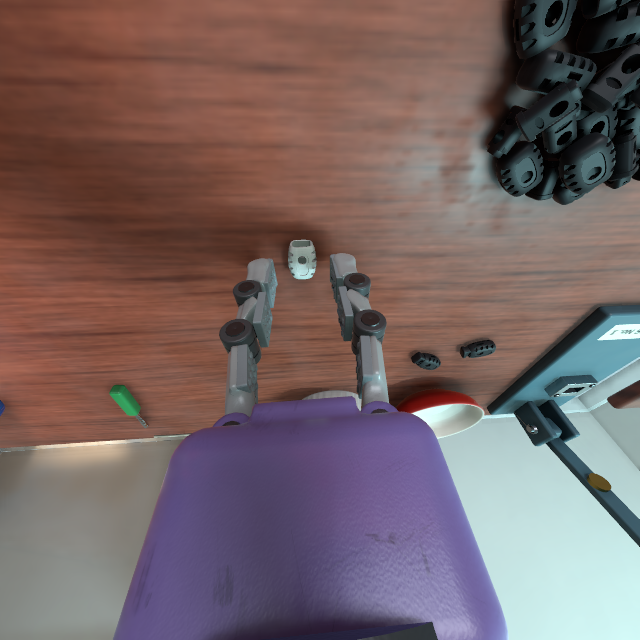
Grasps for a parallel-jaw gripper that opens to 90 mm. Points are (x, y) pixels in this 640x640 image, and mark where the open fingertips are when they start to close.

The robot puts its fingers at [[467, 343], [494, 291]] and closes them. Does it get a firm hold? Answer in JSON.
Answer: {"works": false, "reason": "finger_hits_object"}

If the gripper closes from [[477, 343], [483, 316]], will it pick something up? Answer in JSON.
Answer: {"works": false, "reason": "finger_hits_object"}

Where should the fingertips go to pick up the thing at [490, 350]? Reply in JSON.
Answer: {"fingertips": [[443, 341], [499, 353]]}

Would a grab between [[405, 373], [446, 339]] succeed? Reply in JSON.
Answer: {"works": true}

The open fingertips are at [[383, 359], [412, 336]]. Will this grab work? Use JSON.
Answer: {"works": false, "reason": "misses"}

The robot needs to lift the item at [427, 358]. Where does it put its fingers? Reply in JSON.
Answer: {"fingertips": [[410, 367], [440, 346]]}

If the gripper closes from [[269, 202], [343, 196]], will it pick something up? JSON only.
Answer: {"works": false, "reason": "misses"}

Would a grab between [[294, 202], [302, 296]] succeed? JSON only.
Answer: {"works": true}

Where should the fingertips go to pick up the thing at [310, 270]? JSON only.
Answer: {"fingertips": [[269, 258], [332, 254]]}

